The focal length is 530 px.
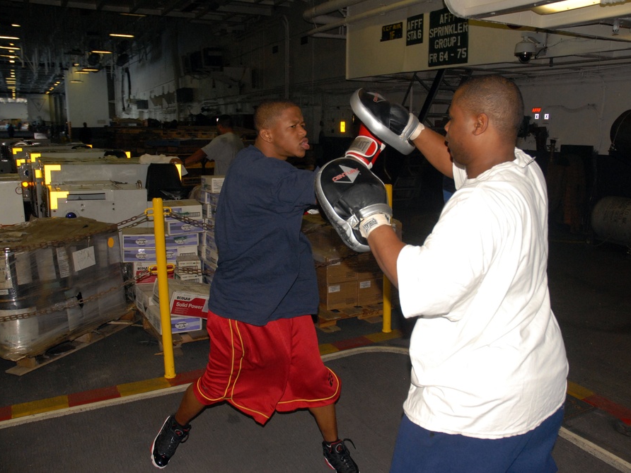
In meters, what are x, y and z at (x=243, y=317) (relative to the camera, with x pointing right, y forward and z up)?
(-0.37, 2.69, -0.41)

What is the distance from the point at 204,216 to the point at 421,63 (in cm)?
421

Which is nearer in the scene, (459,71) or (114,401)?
(114,401)

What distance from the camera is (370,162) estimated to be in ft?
6.81

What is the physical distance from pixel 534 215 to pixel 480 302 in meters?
0.33

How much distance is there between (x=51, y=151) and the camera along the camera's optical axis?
10.0 meters

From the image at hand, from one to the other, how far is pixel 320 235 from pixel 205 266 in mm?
1327

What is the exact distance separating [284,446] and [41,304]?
7.97 feet

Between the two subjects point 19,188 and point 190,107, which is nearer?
point 19,188

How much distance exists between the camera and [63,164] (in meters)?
6.51

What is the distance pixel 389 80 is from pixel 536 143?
3407 mm

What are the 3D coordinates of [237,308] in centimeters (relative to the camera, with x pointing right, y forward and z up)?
(-40, 271, -37)

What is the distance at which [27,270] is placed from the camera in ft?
14.0

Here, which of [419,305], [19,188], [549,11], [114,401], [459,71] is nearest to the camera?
[419,305]

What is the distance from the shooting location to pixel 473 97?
1.63 meters

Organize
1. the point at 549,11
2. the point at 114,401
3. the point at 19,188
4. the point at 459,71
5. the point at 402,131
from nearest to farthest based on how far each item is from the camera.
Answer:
the point at 402,131 < the point at 549,11 < the point at 114,401 < the point at 19,188 < the point at 459,71

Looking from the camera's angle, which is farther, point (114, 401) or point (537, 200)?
point (114, 401)

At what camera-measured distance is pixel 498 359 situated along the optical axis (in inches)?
61.8

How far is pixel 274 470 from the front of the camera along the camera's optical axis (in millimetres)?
3149

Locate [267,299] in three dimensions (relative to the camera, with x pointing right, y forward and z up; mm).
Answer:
(-242, 2686, -320)

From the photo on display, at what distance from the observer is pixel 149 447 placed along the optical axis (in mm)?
3353

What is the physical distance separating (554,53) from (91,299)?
5.75m

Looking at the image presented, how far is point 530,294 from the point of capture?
5.35 ft
